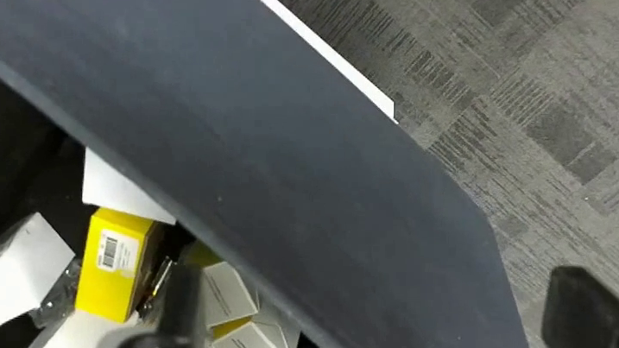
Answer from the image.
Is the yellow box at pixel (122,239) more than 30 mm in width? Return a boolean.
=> True
